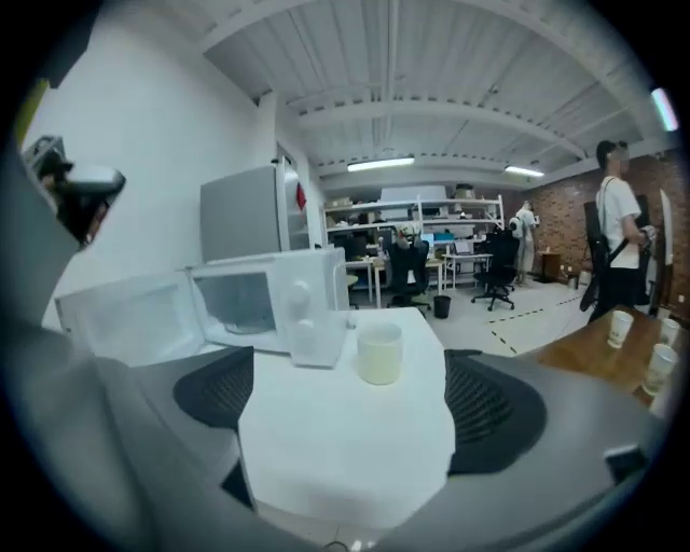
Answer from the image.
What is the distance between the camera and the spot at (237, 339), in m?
0.39 m
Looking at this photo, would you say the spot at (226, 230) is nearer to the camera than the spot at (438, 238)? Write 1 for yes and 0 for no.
1
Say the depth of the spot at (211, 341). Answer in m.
0.40 m
